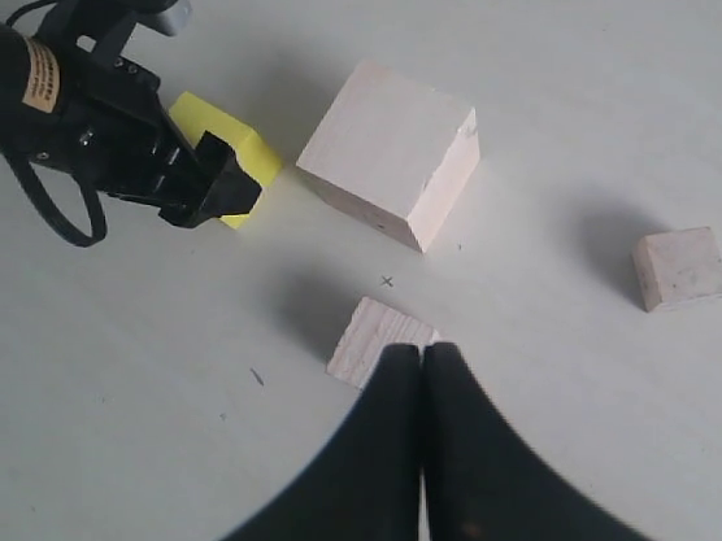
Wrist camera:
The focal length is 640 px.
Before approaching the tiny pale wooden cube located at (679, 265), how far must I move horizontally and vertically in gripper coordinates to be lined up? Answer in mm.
Move the gripper 154 millimetres to the right and 83 millimetres down.
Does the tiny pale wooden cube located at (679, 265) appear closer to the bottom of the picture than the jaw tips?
No.
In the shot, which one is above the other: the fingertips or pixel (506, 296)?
In the shot, pixel (506, 296) is above the fingertips.
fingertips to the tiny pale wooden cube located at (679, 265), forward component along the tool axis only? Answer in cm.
23.4 centimetres more.
